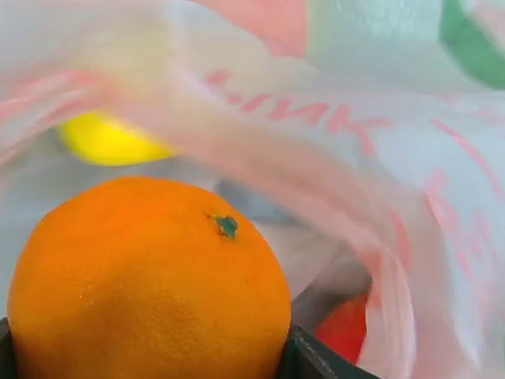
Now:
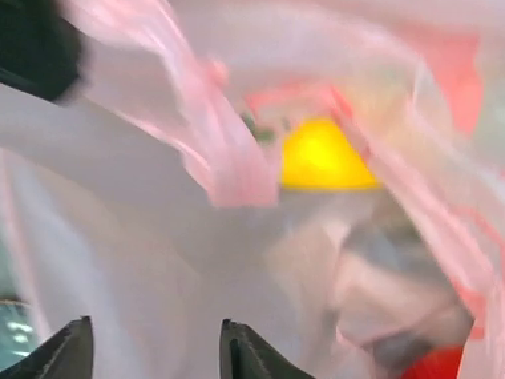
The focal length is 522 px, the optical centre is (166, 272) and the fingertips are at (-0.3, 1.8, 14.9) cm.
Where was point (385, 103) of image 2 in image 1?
[149, 70]
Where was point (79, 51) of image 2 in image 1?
out of view
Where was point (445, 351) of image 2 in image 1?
[351, 304]
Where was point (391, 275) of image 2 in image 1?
[274, 230]
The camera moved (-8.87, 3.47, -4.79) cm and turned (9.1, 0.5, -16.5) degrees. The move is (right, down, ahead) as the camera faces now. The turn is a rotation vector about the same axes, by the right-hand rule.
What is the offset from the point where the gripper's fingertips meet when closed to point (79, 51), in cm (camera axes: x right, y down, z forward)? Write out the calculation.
In image 1: out of view, so can't triangulate
Depth by eye ≈ 14.1 cm
Right of the camera = (x - centre x) · depth / focal length = (79 - 166) · 14.1 / 522 = -2.4 cm
Down from the camera = (y - centre y) · depth / focal length = (51 - 272) · 14.1 / 522 = -6.0 cm
From the fingertips = (right, down, depth) - fingertips = (-2.4, -6.0, 14.1) - (-0.3, 1.8, 14.9) = (-2.1, -7.8, -0.8) cm
Between the fingers? no
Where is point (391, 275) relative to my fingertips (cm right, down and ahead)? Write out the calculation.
In image 1: (274, 230)
Lens distortion: small
Without the rotation = (274, 230) rotated by (-9.1, -0.5, 16.5) degrees = (265, 344)
Parallax in x = 265 - 391 = -126 px
Pixels from centre = 265 - 166 = 99 px
Depth = (focal length · move right - pixels from centre · move ahead) / parallax = (522 · (-8.87) - 99 · (-4.79)) / (-126) = (-4630.14 - (-474.21)) / (-126) = -4155.93 / (-126) = 33.0 cm
Right of the camera = (x - centre x) · depth / focal length = (391 - 166) · 33.0 / 522 = 14.2 cm
Down from the camera = (y - centre y) · depth / focal length = (275 - 272) · 33.0 / 522 = 0.2 cm
From the fingertips = (right, down, depth) - fingertips = (14.2, 0.2, 33.0) - (-0.3, 1.8, 14.9) = (14.5, -1.6, 18.1) cm
Between the fingers? no
